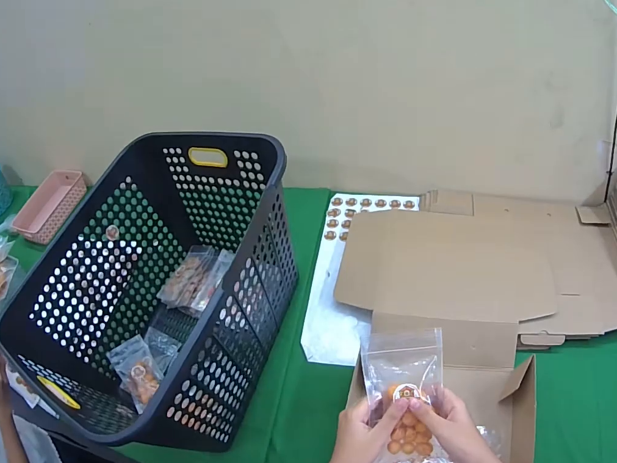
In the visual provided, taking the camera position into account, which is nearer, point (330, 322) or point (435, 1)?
point (435, 1)

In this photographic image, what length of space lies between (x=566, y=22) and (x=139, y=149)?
3.140 ft

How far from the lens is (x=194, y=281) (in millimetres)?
865

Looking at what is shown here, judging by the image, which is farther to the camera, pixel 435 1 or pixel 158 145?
pixel 158 145

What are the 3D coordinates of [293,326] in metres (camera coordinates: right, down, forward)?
(-0.036, 0.204, 0.792)

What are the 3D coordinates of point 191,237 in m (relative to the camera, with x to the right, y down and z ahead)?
(-0.310, 0.019, 0.957)

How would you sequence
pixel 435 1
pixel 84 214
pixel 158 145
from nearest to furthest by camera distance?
pixel 435 1 → pixel 84 214 → pixel 158 145

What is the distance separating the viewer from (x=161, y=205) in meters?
0.872

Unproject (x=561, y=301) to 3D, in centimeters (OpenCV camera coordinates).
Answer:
(54.1, 16.5, 66.9)

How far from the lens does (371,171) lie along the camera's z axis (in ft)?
3.292

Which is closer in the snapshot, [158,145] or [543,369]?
[543,369]

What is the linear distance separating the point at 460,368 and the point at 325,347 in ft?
0.924

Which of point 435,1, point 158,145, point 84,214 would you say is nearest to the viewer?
point 435,1

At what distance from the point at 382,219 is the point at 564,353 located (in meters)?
0.557

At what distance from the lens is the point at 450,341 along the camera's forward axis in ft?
2.290

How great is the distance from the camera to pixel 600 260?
71.2 cm

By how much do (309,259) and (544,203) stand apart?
66.2 centimetres

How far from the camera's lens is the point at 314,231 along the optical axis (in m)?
0.933

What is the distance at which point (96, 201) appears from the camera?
28.42 inches

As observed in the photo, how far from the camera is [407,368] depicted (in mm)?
414

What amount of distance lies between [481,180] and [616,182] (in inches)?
15.82

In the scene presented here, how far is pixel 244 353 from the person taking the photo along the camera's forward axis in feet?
1.946

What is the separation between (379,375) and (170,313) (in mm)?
649
